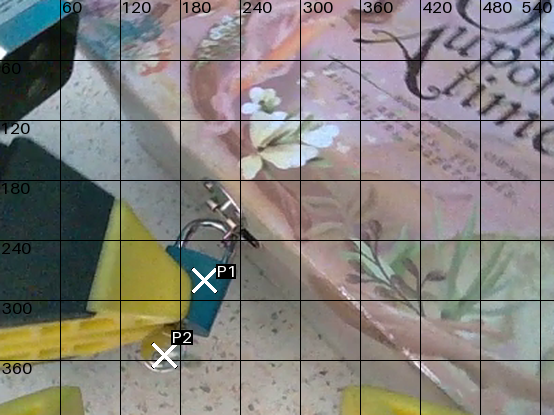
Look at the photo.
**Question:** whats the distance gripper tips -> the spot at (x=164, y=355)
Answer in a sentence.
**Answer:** The gap between the jaw tips and the spot at (x=164, y=355) is about 3.5 inches.

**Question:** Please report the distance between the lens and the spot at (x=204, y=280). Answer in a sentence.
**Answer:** The scene depth at the spot at (x=204, y=280) is 6.9 inches.

